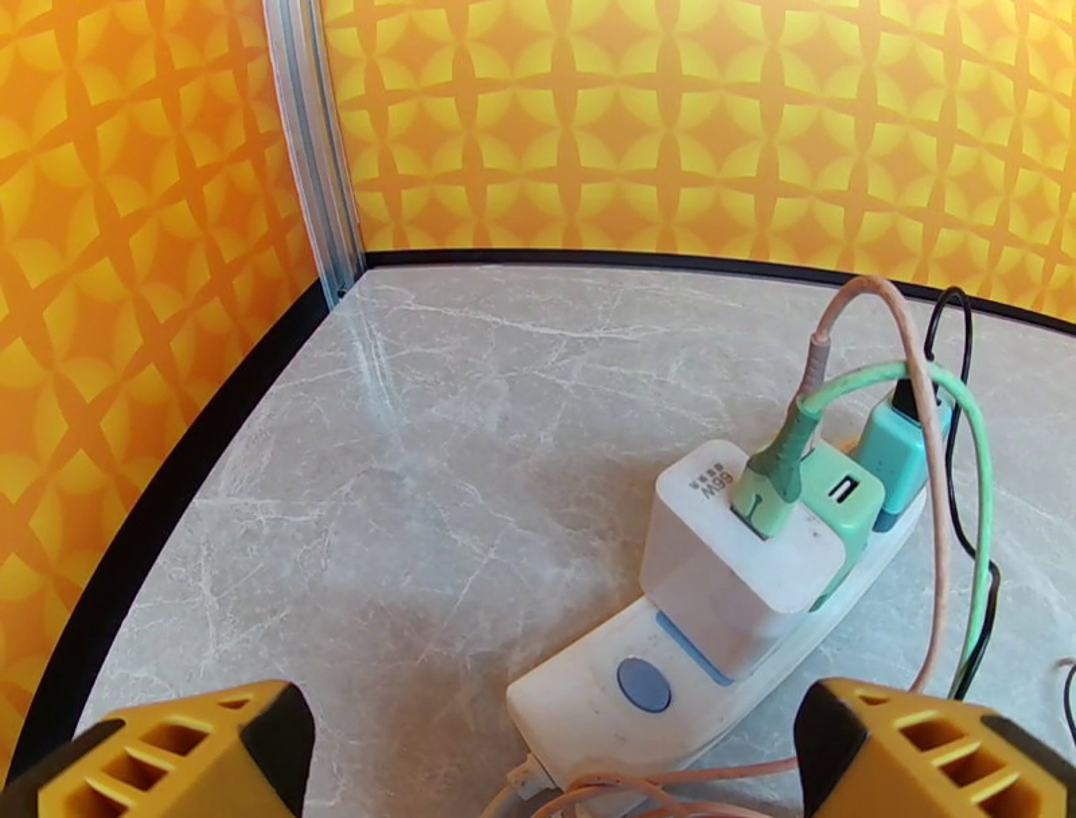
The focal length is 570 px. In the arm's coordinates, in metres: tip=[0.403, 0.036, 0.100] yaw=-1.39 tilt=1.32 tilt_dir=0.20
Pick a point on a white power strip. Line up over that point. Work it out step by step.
White power strip: pixel (569, 708)
Where the gripper would land: (566, 780)
Error right in the picture ≈ 0.001 m
Error up in the picture ≈ 0.021 m
Picture right, in the arm's axes = (cos(yaw), sin(yaw)) = (cos(-1.39), sin(-1.39)) = (0.180, -0.984)
Picture up, in the arm's axes = (-sin(yaw), cos(yaw)) = (0.984, 0.180)
Move = error right * picture right + error up * picture up = 0.001 * (0.180, -0.984) + 0.021 * (0.984, 0.180) = (0.021, 0.003) m
Target = tip + move = (0.403, 0.036) + (0.021, 0.003) = (0.424, 0.039) m
Length of the move = sqrt(0.021^2 + 0.003^2) = 0.021 m
Lined up to begin with (within 0.02 m)? 0.021 >= 0.02, so no
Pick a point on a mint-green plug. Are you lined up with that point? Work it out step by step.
Mint-green plug: pixel (767, 490)
Where the gripper would land: (566, 780)
Error right in the picture ≈ 0.048 m
Error up in the picture ≈ 0.045 m
Picture right, in the arm's axes = (cos(yaw), sin(yaw)) = (cos(-1.39), sin(-1.39)) = (0.180, -0.984)
Picture up, in the arm's axes = (-sin(yaw), cos(yaw)) = (0.984, 0.180)
Move = error right * picture right + error up * picture up = 0.048 * (0.180, -0.984) + 0.045 * (0.984, 0.180) = (0.053, -0.039) m
Target = tip + move = (0.403, 0.036) + (0.053, -0.039) = (0.456, -0.003) m
Length of the move = sqrt(0.053^2 + (-0.039)^2) = 0.066 m
Lined up (within 0.02 m)? 0.066 >= 0.02, so no
